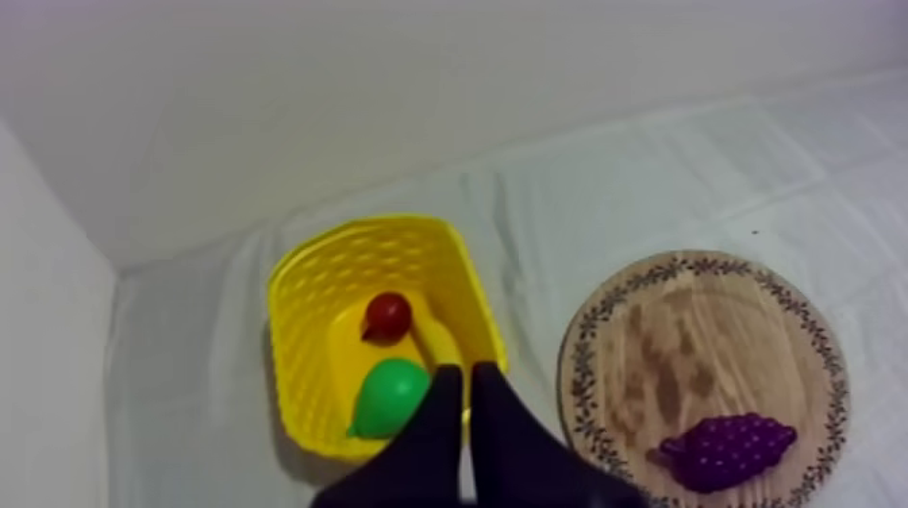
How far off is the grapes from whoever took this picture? Depth: 40.3 cm.
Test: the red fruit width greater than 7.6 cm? no
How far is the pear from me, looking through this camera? Estimated at 44.8 cm.
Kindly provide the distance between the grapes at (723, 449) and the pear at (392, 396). roughly 30.4 cm
